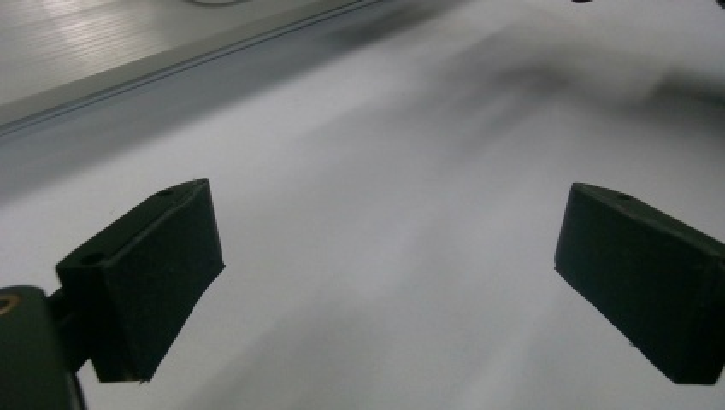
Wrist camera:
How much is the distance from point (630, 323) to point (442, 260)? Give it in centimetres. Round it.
Just about 8cm.
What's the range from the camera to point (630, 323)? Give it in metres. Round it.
Roughly 0.08m from the viewpoint.
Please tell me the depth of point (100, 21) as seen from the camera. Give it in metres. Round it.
About 0.21m from the camera.
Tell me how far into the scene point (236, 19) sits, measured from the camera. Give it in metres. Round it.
Roughly 0.23m.
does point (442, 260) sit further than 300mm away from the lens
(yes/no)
No
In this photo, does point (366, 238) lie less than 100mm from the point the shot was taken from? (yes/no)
No
